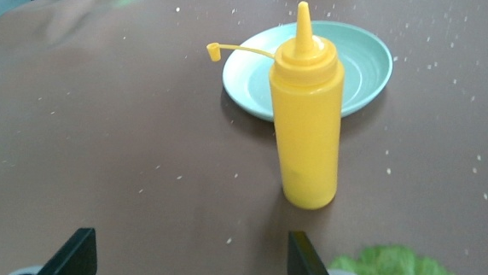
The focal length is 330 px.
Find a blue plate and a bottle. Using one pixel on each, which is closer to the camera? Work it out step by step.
Blue plate: at (365, 56), depth ≈ 40.7 cm
Bottle: at (306, 71), depth ≈ 19.3 cm
Depths: 19.3 < 40.7
Closer to the camera: bottle
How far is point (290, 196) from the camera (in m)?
0.293
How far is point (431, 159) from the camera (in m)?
0.300
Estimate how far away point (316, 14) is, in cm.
53.6
